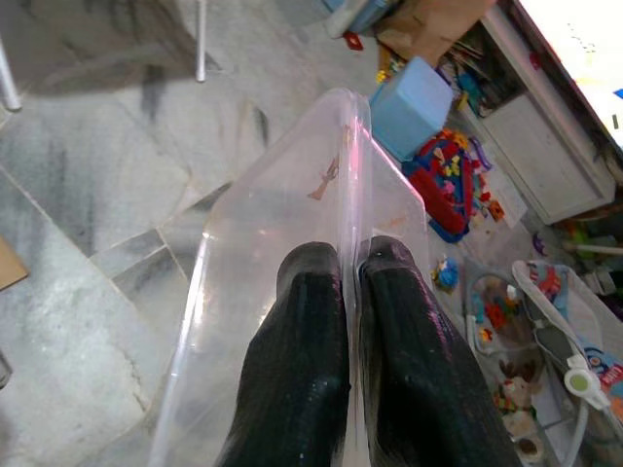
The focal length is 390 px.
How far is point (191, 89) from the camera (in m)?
0.97
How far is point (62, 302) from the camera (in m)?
0.69
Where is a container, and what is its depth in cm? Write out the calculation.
Pixel: (410, 106)
Opposite edges: (384, 84), (434, 134)
Size in pixels = √((434 - 384)² + (134 - 84)²) = 71 px
True size ≈ 22.1 cm
Depth = focal length · true size / size in pixels = 390 · 22.1 / 71 = 121.4 cm
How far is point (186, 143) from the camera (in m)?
0.92
